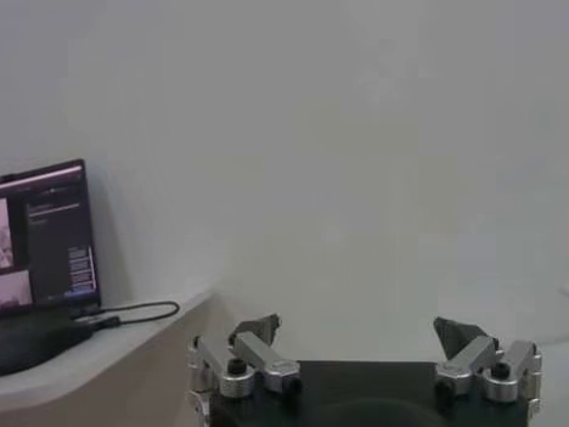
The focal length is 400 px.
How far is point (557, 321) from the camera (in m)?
0.63
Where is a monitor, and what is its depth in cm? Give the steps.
Location: (22, 245)
Opposite edges: (10, 174), (26, 311)
Size in pixels = sqrt((26 - 10)^2 + (311 - 174)^2) = 138 px
Real size ≈ 23.4 cm
Depth = focal length * real size / size in pixels = 400 * 23.4 / 138 = 67.8 cm
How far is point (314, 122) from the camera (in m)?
0.64
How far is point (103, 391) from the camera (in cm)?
73.1
